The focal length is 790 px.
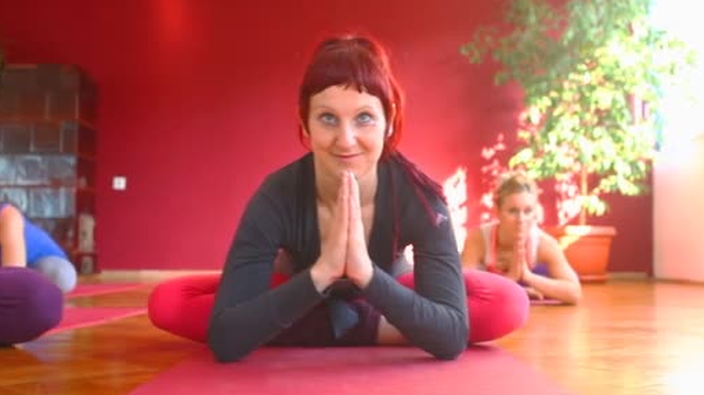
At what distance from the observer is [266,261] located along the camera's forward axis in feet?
5.00

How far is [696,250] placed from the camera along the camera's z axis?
504 cm

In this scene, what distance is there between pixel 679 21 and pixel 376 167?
4.53 meters

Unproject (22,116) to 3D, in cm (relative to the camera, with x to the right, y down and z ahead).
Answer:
(-230, -57, 556)

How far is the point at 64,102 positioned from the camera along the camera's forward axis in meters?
5.55

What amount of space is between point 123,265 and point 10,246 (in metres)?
3.45

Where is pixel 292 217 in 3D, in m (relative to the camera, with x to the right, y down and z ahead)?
(-0.12, 0.04, 1.60)

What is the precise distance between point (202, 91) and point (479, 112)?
2.09m

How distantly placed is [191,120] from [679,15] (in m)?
3.60

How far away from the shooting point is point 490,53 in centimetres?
580

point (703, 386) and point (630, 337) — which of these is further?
point (630, 337)

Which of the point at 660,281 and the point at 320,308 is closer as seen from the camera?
the point at 320,308

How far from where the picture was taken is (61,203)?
557cm

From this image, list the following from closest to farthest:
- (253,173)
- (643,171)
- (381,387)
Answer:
(381,387) < (643,171) < (253,173)

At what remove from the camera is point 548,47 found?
5.06m

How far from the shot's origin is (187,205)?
19.6ft

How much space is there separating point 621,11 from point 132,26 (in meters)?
3.56

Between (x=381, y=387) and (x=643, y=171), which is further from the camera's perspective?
(x=643, y=171)

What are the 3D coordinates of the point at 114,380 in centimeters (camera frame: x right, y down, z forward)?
(-42, 32, 139)

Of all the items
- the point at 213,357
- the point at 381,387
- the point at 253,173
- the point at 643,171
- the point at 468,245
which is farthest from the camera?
the point at 253,173

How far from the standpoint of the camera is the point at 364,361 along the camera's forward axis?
60.7 inches

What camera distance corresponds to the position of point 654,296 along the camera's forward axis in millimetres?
3804

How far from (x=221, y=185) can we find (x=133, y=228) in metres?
0.75
